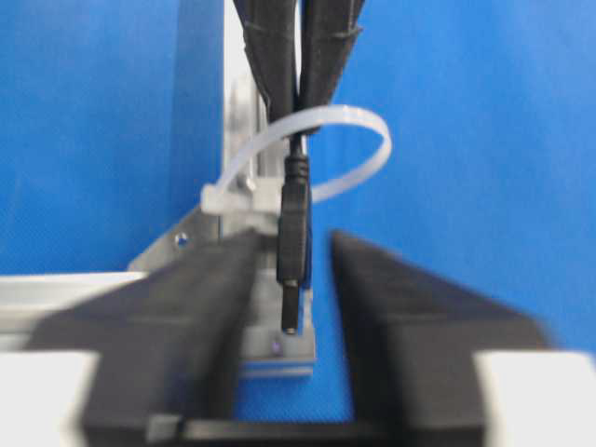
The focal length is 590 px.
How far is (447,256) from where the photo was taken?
0.218m

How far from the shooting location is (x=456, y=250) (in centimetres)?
21.9

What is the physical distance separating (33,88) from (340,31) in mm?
155

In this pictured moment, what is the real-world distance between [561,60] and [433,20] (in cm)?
5.9

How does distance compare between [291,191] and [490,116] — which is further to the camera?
[490,116]

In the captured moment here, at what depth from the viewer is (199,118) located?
23.9cm

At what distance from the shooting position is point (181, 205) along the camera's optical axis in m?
0.222

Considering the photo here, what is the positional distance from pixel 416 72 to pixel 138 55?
0.119 m

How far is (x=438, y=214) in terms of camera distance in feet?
0.739

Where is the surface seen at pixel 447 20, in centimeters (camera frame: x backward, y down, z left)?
(-26.8, -9.0, -7.2)

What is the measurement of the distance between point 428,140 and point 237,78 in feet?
0.266

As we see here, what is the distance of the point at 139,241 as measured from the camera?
21.5 centimetres

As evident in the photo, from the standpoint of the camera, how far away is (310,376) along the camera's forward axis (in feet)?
0.646

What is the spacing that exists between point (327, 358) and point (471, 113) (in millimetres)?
120

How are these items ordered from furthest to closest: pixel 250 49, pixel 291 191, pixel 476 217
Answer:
1. pixel 476 217
2. pixel 291 191
3. pixel 250 49

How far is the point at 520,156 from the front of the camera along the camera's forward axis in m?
0.238

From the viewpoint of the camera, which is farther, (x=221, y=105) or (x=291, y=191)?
(x=221, y=105)

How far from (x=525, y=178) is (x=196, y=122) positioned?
133 mm

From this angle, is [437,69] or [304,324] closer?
[304,324]

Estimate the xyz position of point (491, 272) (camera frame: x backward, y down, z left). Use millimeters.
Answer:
(-216, 19, -74)

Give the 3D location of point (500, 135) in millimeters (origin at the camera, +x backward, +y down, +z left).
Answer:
(-242, -34, -87)

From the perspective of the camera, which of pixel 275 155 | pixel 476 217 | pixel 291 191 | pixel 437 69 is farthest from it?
pixel 437 69

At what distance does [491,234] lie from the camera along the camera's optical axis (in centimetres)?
22.3
